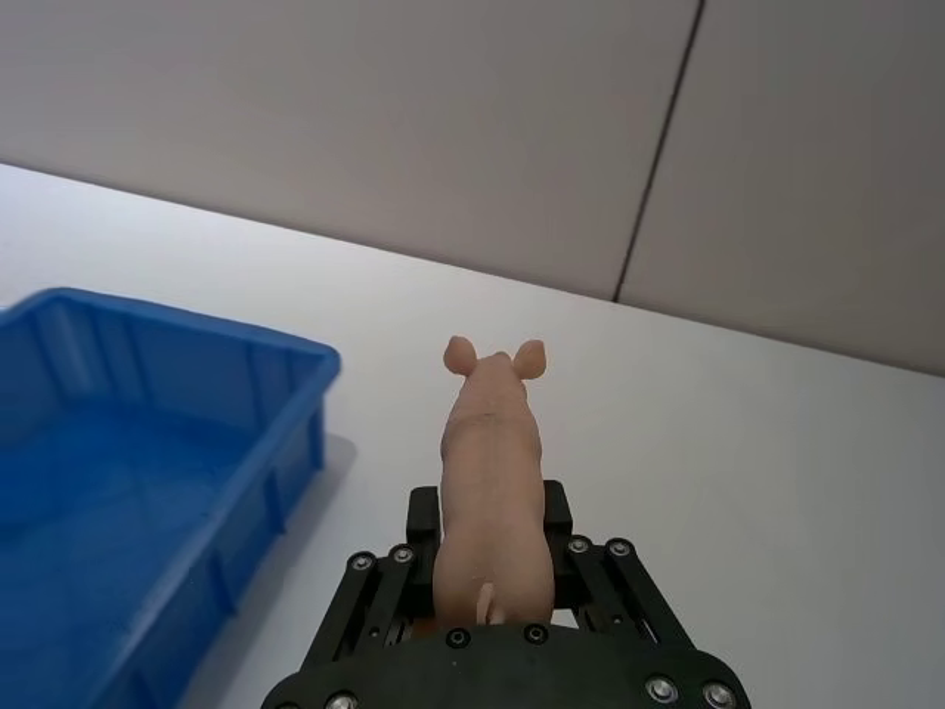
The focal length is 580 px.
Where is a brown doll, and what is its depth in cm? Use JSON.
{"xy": [493, 572], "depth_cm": 13.4}
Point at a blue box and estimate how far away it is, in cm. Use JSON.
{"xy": [163, 432], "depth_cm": 33.5}
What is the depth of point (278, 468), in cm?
26.8
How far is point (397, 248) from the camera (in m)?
0.565
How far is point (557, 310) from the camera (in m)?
0.496
